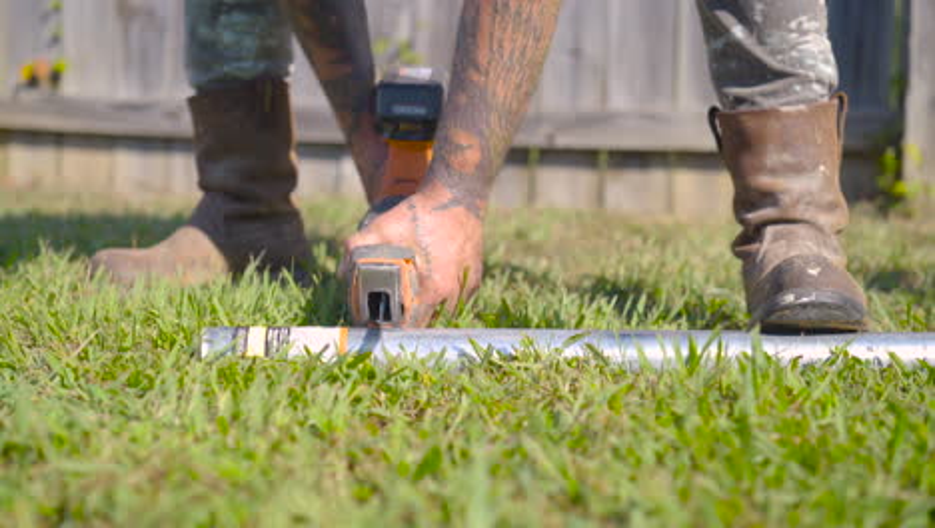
- open gripper how much for the brown leather work boot at (792,217)?
A) 0.23 metres
B) 0.34 metres
C) 0.16 metres
D) 0.11 metres
- D
- From the boot sole at (812,313), how far is the brown leather work boot at (792,217)?
A) 0.15 metres
B) 0.09 metres
C) 0.22 metres
D) 0.35 metres
- A
- Estimate how far from the lens the brown leather work boot at (792,217) is.
A) 3.16 metres
B) 2.04 metres
C) 1.32 metres
- C
